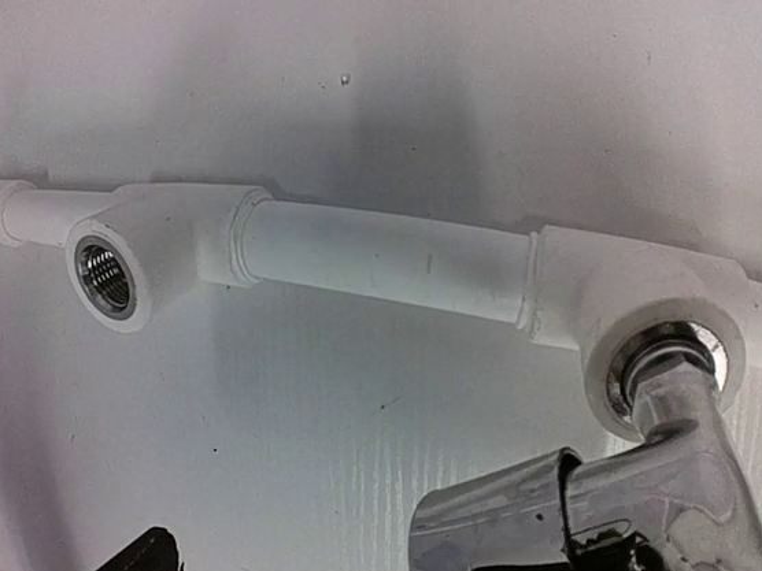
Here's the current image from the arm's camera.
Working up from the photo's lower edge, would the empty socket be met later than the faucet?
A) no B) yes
B

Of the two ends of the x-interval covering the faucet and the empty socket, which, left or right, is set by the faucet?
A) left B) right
B

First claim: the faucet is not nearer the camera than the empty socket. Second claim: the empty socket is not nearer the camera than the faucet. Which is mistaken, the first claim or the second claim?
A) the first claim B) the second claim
A

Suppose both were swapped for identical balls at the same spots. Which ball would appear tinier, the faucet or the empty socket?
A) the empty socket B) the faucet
A

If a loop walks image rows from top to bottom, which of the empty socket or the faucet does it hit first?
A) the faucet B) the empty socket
B

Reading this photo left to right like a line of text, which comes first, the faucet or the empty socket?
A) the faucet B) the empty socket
B

